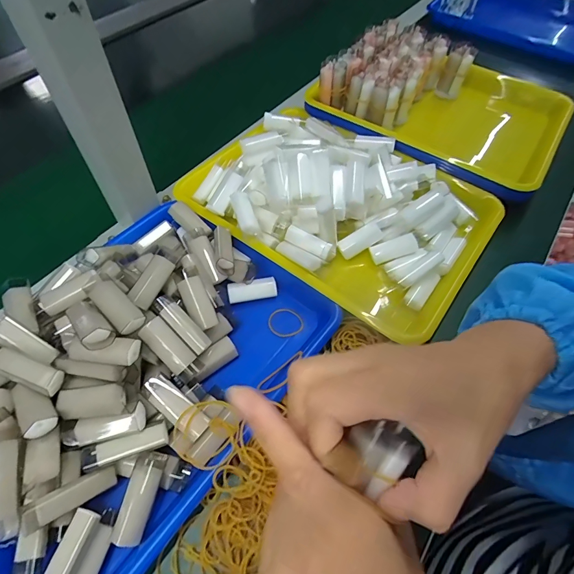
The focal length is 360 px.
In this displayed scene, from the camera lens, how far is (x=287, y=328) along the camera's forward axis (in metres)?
0.364

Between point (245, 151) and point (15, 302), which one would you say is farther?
point (245, 151)

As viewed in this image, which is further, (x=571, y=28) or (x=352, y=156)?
(x=571, y=28)

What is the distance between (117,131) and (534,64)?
0.751 meters

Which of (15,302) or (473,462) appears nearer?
(473,462)

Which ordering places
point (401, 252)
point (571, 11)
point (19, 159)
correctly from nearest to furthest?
point (401, 252) → point (571, 11) → point (19, 159)

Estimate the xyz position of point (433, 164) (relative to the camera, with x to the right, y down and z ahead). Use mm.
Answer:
(183, -153, 451)

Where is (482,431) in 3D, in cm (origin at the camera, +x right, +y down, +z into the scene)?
(9.8, 7.3, 18.2)

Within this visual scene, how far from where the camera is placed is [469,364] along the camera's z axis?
19.9cm

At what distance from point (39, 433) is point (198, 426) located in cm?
11.1

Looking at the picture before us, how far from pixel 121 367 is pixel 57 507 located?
0.100 m

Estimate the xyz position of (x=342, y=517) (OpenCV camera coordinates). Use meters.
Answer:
(0.025, 0.103, 0.163)

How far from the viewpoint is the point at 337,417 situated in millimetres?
169

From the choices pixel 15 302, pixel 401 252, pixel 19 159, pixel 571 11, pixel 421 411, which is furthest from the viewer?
pixel 19 159

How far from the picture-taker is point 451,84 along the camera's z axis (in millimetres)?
541

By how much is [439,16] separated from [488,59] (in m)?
0.139

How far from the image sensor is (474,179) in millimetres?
444

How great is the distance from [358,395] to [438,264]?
25.1 centimetres

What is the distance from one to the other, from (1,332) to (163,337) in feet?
0.404

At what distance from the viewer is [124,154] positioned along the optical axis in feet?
1.143

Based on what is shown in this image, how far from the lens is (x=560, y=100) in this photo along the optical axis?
55.2 cm

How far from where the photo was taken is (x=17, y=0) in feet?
0.782

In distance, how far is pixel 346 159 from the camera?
427 mm
